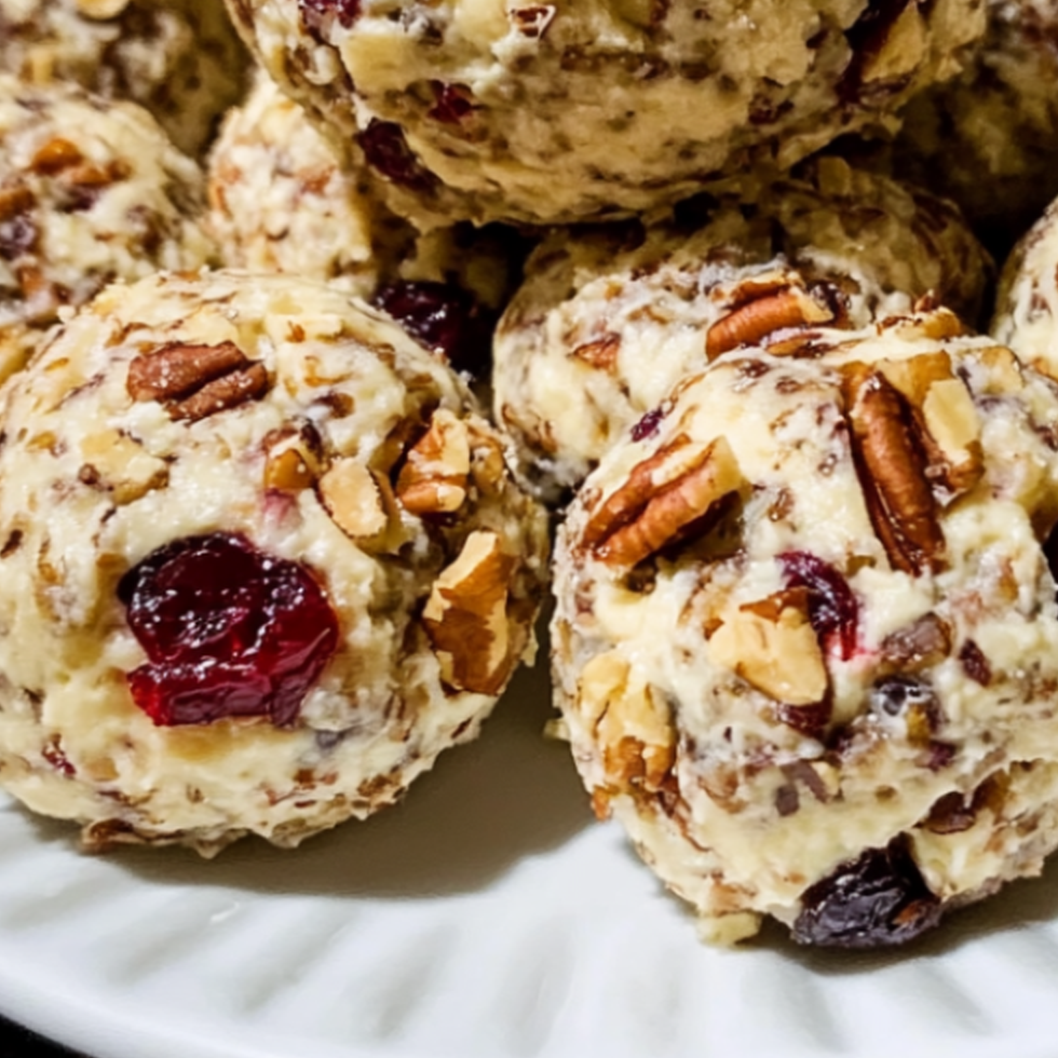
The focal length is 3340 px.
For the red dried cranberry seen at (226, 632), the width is 1.6 centimetres.
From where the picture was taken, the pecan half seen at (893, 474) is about 25.0 centimetres away.
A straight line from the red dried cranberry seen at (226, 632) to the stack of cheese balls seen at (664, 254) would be 5.3 centimetres long.
